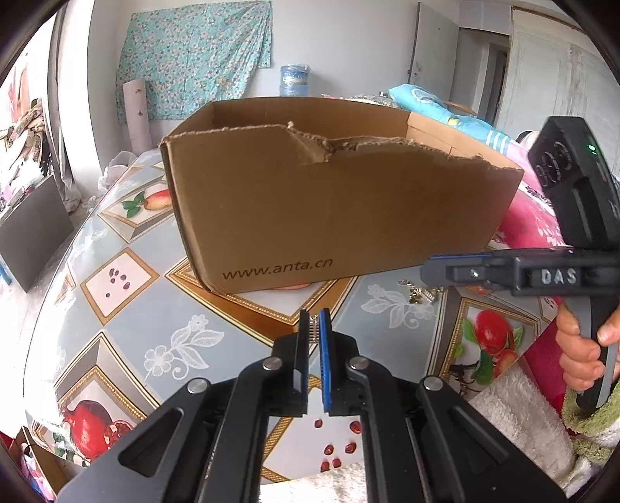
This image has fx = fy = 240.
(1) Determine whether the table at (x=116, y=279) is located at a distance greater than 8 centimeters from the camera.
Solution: Yes
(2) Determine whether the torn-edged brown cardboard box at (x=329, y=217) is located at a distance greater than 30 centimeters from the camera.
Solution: No
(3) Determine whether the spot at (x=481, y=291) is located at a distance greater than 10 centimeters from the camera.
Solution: Yes
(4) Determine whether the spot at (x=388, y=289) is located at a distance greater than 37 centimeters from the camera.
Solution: No
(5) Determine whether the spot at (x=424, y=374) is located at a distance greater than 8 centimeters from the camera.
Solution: Yes
